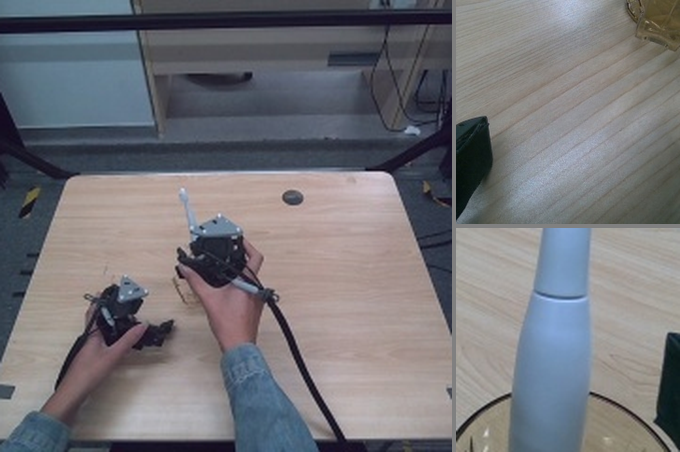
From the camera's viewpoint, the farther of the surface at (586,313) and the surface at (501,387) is the surface at (501,387).
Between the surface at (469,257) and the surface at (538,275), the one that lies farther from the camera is the surface at (469,257).
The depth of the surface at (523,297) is thirty-one centimetres.
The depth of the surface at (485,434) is thirteen centimetres.
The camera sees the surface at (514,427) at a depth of twelve centimetres.
